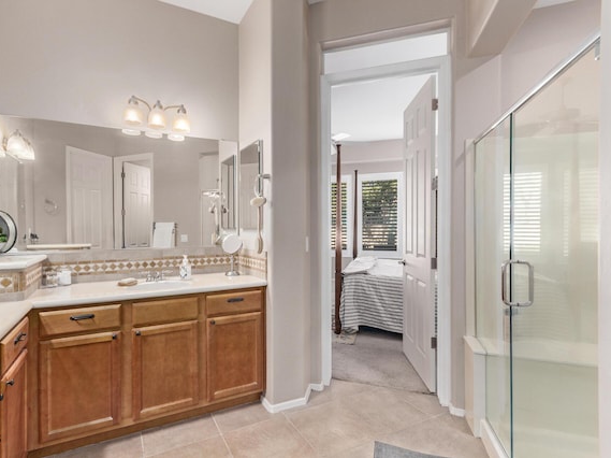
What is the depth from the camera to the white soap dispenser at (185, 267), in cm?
252.3
